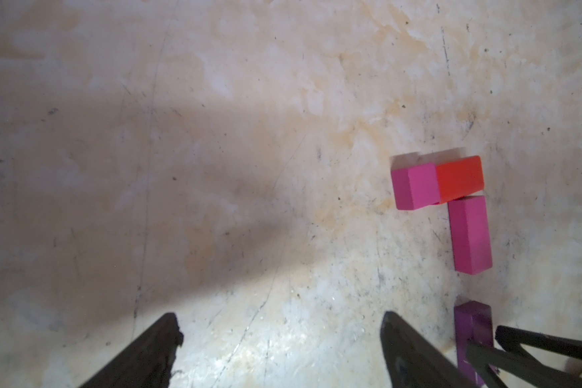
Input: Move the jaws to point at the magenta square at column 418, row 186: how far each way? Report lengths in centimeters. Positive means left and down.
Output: [-10.5, -2.0]
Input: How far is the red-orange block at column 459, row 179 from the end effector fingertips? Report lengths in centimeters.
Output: 18.5
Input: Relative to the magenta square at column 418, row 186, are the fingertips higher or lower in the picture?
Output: lower
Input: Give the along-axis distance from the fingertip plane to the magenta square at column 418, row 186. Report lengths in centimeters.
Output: 8.9
